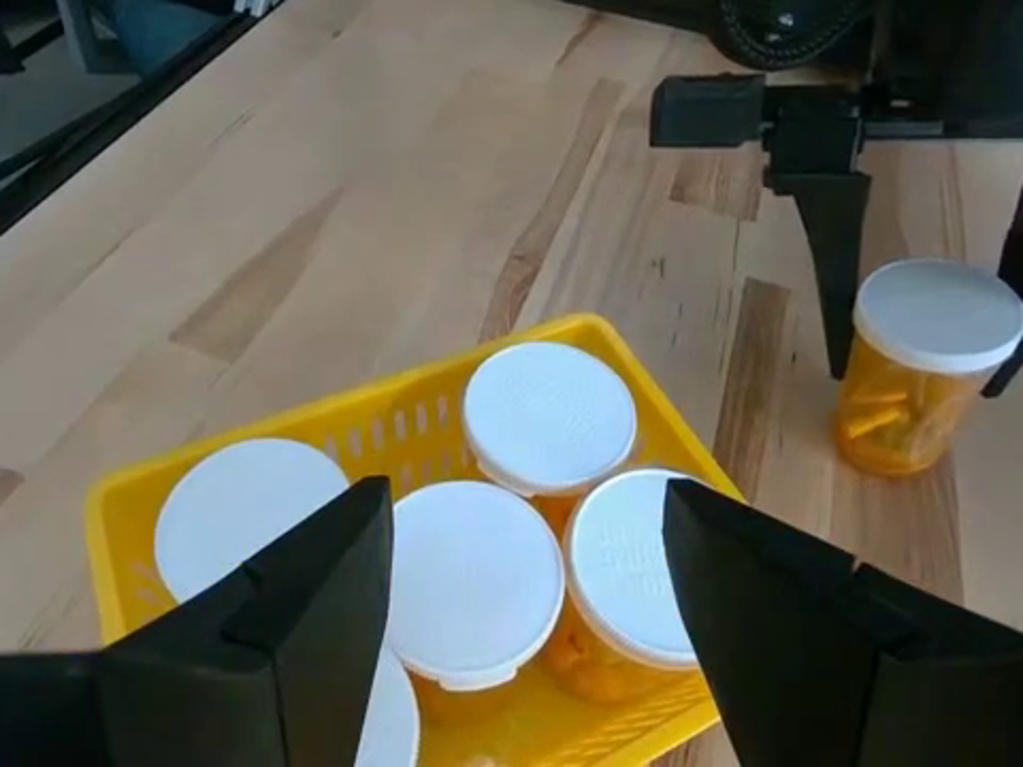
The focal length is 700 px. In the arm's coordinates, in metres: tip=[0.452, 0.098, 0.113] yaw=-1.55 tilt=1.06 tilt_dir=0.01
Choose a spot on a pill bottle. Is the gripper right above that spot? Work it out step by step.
Pill bottle: at (940, 318)
Spot straight below the gripper: (517, 622)
Offset right in the picture ≈ 0.134 m
Offset up in the picture ≈ 0.097 m
Picture right, in the arm's axes = (cos(yaw), sin(yaw)) = (cos(-1.55), sin(-1.55)) = (0.021, -1.000)
Picture up, in the arm's axes = (-sin(yaw), cos(yaw)) = (1.000, 0.021)
Move = offset right · picture right + offset up · picture up = 0.134 · (0.021, -1.000) + 0.097 · (1.000, 0.021) = (0.100, -0.132) m
New position = tip + move = (0.452, 0.098) + (0.100, -0.132) = (0.552, -0.034) m
Length of the move = √(0.100² + (-0.132)²) = 0.166 m
Lined up (within 0.02 m)? 0.166 ≥ 0.02, so no
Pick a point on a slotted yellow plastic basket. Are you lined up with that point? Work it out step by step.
Slotted yellow plastic basket: at (386, 427)
Spot straight below the gripper: (517, 622)
Offset right in the picture ≈ -0.034 m
Offset up in the picture ≈ 0.064 m
Picture right, in the arm's axes = (cos(yaw), sin(yaw)) = (cos(-1.55), sin(-1.55)) = (0.021, -1.000)
Picture up, in the arm's axes = (-sin(yaw), cos(yaw)) = (1.000, 0.021)
Move = offset right · picture right + offset up · picture up = -0.034 · (0.021, -1.000) + 0.064 · (1.000, 0.021) = (0.063, 0.035) m
New position = tip + move = (0.452, 0.098) + (0.063, 0.035) = (0.515, 0.133) m
Length of the move = √(0.063² + 0.035²) = 0.072 m
Lined up (within 0.02 m)? 0.072 ≥ 0.02, so no
